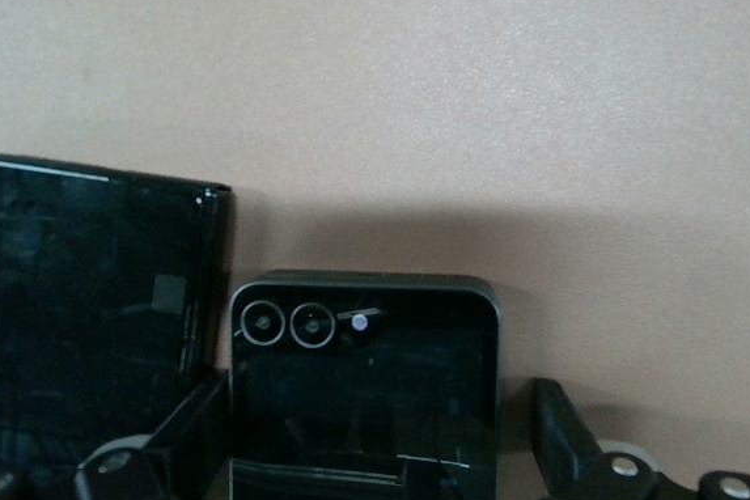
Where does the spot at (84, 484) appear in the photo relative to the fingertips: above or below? below
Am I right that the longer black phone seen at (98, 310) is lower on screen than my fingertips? nope
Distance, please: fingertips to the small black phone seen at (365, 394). ~39 mm
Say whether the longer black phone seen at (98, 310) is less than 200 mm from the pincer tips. yep
